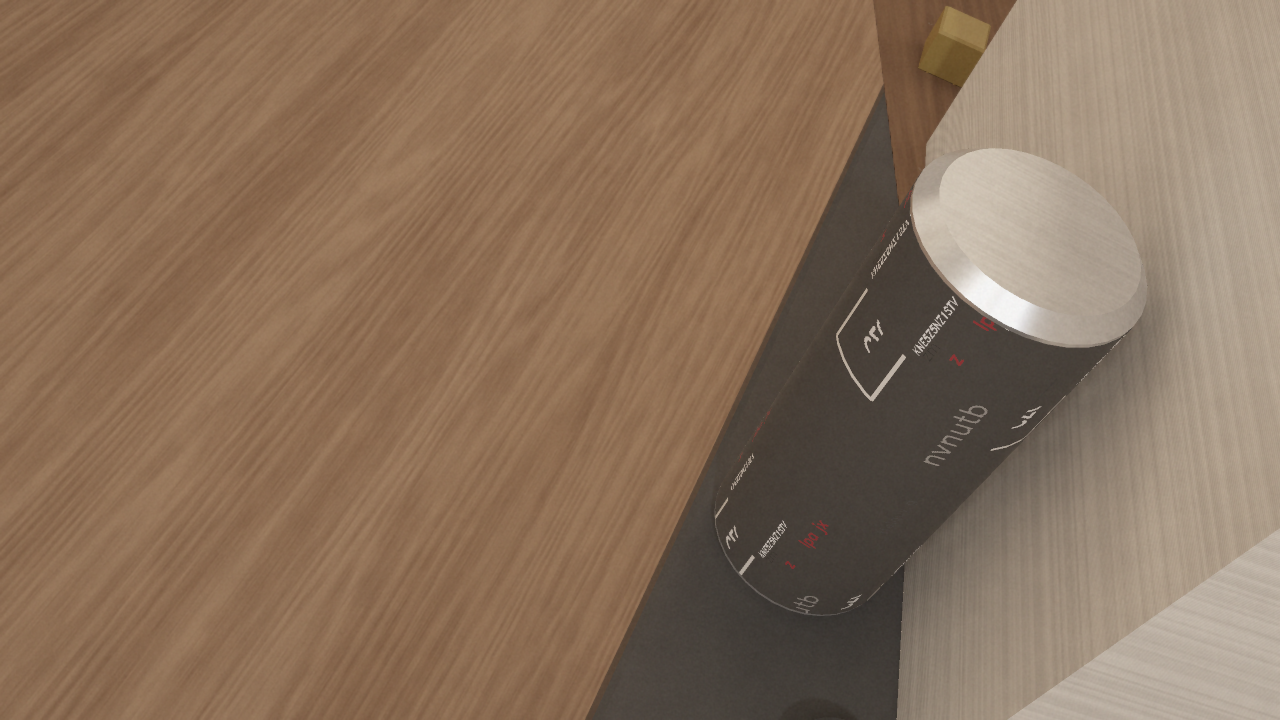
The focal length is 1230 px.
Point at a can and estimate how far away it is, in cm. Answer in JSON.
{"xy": [928, 374], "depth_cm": 25.4}
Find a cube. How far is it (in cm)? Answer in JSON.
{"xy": [954, 46], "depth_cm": 49.1}
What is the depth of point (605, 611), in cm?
125.0
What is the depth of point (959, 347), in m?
0.245
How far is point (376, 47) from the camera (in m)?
1.645
